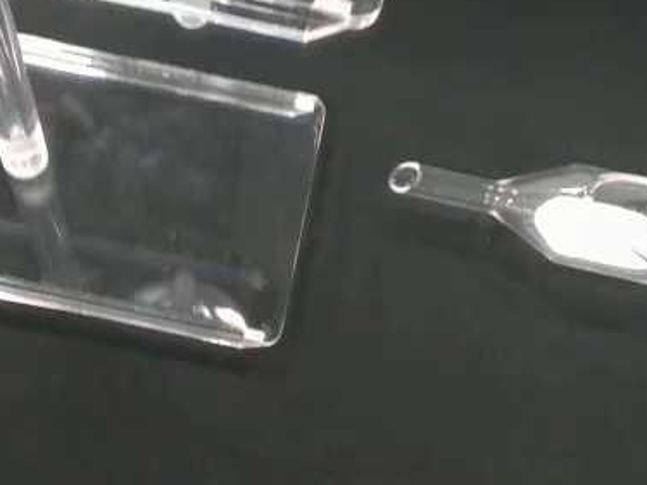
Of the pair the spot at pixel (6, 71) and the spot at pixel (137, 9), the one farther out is the spot at pixel (137, 9).
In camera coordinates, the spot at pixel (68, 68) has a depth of 14.9 in.
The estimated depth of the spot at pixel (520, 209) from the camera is 14.7 in.
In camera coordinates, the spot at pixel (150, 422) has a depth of 13.3 in.
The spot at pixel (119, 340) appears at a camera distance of 13.6 in.
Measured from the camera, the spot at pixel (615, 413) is 14.2 in away.
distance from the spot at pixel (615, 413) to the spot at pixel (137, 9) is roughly 8.8 in
